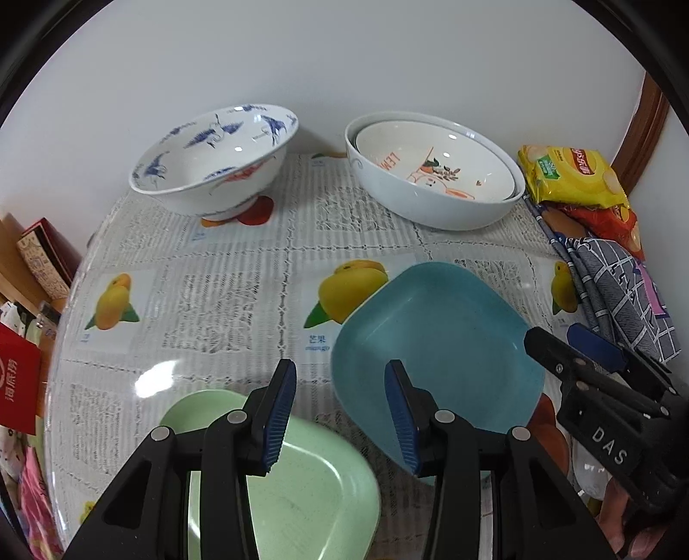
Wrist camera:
Roughly how far is point (515, 155) from the pale bowl near (414, 203) in the actual scene? Not visible? Then just say "n/a".
Answer: 12.3 inches
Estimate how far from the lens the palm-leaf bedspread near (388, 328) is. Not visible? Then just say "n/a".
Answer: n/a
